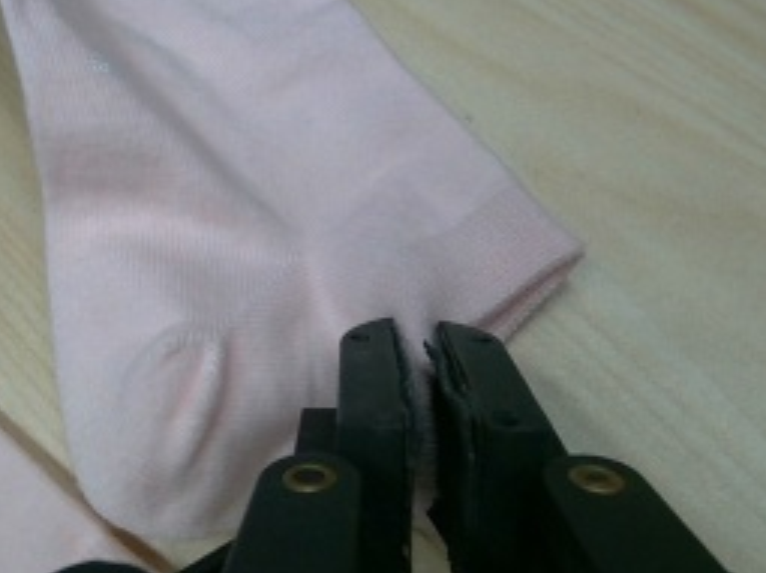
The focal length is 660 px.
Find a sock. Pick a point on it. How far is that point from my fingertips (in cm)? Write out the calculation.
Where the fingertips would meet: pixel (411, 373), depth ~ 11.2 cm
Sock: pixel (283, 208), depth ~ 10.8 cm
Forward = object depth - fingertip depth = 10.8 - 11.2 = -0.4 cm
Right of the fingertips ~ -2.1 cm
Down from the fingertips ~ -2.8 cm
Straight-line distance = sqrt(forward**2 + right**2 + down**2) = sqrt((-0.4)**2 + (-2.1)**2 + (-2.8)**2) = 3.5 cm
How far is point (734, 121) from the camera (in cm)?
12.7
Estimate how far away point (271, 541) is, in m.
0.06
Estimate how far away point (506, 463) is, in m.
0.07
